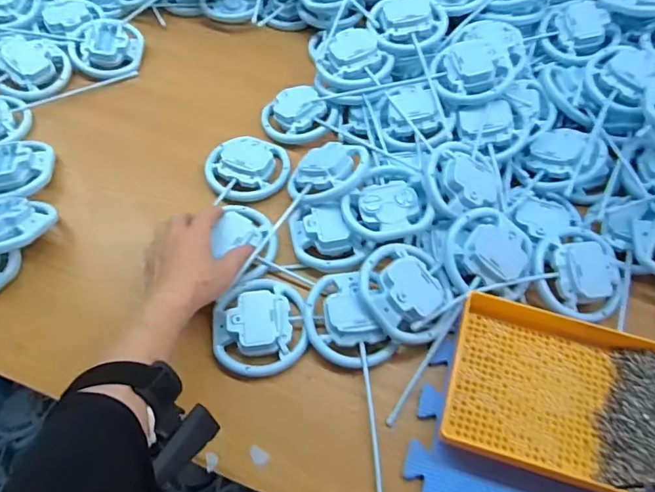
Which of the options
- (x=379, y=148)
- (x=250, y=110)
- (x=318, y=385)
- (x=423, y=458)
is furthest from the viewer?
(x=250, y=110)

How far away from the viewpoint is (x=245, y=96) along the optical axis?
75.8 centimetres

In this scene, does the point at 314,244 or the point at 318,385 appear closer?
the point at 318,385

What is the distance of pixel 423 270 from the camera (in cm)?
48.6

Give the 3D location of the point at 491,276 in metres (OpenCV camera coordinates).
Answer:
(0.173, 0.032, 0.492)

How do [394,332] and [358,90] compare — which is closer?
[394,332]

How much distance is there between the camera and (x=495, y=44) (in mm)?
621

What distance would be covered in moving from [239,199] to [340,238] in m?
0.14

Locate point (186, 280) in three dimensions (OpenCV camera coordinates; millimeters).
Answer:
(-128, 31, 439)

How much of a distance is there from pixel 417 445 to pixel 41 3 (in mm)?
847

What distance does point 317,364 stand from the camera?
48.7 cm

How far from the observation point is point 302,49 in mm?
780

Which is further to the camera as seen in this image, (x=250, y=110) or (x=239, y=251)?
(x=250, y=110)

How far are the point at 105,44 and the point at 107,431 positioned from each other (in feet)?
2.02

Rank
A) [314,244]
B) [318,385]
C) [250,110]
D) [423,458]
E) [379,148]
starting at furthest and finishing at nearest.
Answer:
[250,110] → [379,148] → [314,244] → [318,385] → [423,458]

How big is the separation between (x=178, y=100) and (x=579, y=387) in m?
0.67

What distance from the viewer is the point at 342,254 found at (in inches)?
21.62

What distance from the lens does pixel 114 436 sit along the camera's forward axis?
0.32 meters

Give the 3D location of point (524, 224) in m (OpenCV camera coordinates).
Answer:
(0.232, -0.025, 0.550)

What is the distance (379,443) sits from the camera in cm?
43.7

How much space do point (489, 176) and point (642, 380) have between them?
259mm

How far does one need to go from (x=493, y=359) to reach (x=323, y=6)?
577 mm

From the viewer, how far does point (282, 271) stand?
0.53 metres
